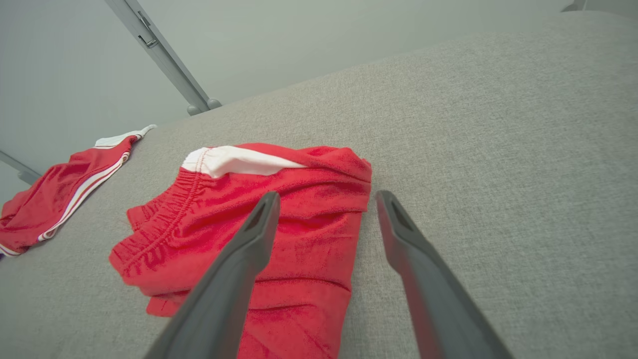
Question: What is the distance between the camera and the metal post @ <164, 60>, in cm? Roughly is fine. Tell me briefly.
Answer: Seen from the camera, the metal post @ <164, 60> lies at a depth of 63 centimeters.

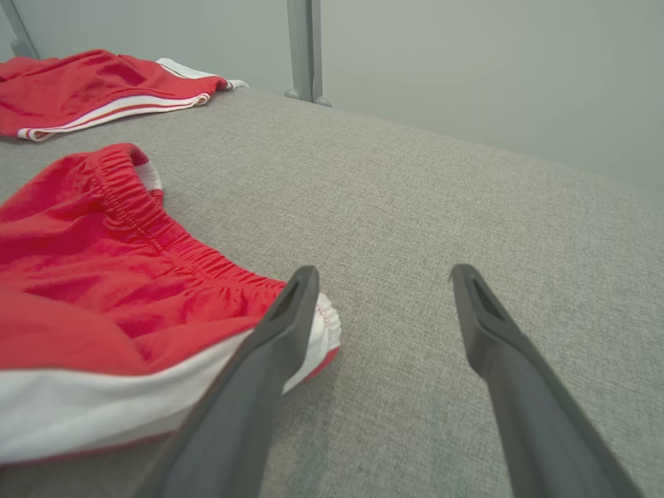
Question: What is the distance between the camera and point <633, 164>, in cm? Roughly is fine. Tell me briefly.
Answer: Seen from the camera, point <633, 164> lies at a depth of 49 centimeters.

